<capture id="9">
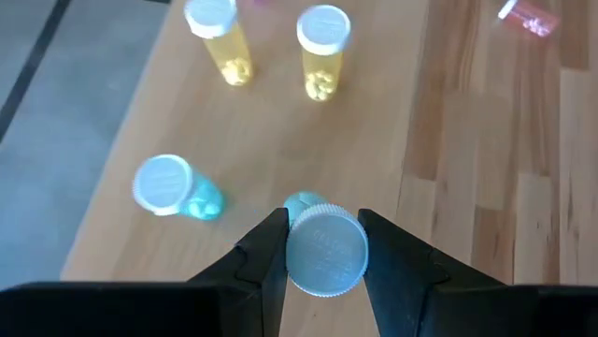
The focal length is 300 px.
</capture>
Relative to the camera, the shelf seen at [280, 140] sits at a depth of 8 in.
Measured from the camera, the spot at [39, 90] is 54 in away.
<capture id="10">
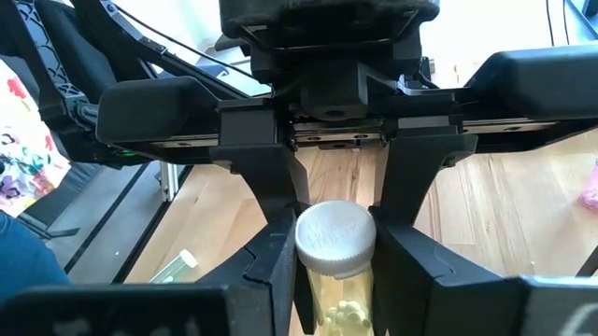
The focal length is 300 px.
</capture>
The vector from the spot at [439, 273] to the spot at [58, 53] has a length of 31 in.
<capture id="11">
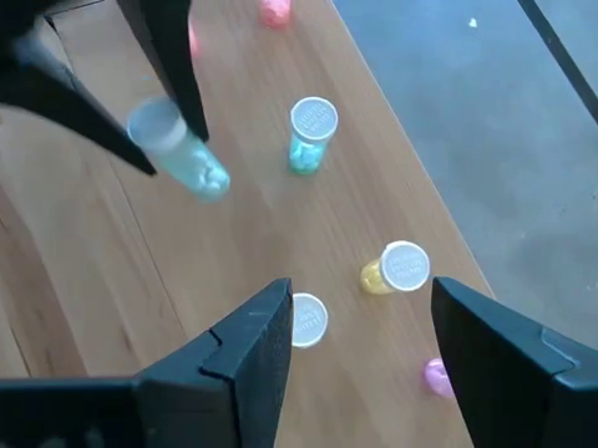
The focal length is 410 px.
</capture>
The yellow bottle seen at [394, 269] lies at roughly 8 in from the camera.
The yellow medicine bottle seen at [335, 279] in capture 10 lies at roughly 4 in from the camera.
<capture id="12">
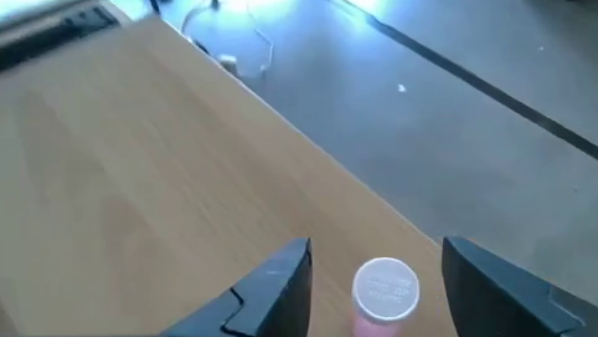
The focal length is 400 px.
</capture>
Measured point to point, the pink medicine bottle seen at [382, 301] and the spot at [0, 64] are 25 in apart.
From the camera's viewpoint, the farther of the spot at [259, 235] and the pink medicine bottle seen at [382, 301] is the spot at [259, 235].
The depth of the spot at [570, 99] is 65 in.
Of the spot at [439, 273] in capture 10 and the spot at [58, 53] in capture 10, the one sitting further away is the spot at [58, 53] in capture 10.
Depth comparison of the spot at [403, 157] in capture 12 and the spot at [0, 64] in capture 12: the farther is the spot at [403, 157] in capture 12.
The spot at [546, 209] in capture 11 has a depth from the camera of 54 in.
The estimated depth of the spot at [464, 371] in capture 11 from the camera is 3 in.
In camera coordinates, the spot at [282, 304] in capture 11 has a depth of 3 in.
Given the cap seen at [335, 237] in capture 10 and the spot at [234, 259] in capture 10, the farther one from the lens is the cap seen at [335, 237] in capture 10.
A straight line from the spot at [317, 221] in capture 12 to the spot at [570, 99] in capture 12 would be 73 in long.
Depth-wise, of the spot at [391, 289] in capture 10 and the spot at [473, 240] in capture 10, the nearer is the spot at [391, 289] in capture 10.
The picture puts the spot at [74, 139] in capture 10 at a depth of 25 in.
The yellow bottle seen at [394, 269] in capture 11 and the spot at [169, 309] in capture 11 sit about 10 in from each other.
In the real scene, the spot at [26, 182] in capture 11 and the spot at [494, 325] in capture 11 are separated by 18 in, point to point.
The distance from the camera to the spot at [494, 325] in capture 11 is 3 in.
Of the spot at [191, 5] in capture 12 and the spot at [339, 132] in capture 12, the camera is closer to the spot at [339, 132] in capture 12.
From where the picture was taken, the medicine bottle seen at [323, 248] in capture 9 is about 3 in away.
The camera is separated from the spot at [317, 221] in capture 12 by 10 in.
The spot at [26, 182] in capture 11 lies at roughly 16 in from the camera.
